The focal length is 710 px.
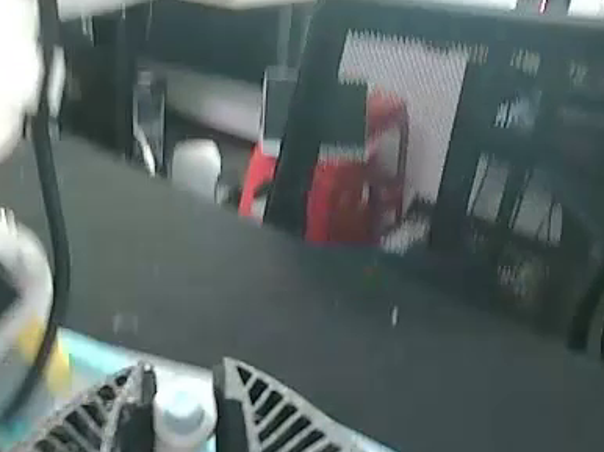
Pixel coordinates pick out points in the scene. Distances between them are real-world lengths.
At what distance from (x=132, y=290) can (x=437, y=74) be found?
0.935 feet

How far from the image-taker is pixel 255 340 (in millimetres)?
438

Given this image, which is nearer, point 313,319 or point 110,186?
point 313,319

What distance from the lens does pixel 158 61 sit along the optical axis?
2.22 meters

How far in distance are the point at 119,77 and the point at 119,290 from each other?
1714mm

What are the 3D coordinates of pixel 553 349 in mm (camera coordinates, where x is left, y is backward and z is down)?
(-156, -459, 78)

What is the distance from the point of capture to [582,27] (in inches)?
21.61

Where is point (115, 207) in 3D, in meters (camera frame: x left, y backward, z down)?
(0.156, -0.581, -0.016)

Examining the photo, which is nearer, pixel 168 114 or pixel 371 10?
pixel 371 10

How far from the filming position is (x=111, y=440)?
100mm

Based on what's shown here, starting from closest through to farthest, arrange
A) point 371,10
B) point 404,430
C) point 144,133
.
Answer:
point 404,430 < point 371,10 < point 144,133

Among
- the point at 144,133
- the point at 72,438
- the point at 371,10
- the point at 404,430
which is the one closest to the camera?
the point at 72,438

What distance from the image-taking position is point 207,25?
2.12m

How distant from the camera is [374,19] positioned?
1.777 feet

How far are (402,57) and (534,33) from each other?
0.310 ft

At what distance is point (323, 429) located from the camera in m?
0.10

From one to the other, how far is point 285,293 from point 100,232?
16.1 cm

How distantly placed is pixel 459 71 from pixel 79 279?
0.33 meters

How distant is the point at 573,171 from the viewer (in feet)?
1.96

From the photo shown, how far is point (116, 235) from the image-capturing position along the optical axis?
0.54 meters

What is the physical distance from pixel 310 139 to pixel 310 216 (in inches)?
2.68

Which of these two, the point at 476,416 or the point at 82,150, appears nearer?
the point at 476,416

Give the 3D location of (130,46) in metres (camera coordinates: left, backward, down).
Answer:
(0.502, -2.061, -0.527)
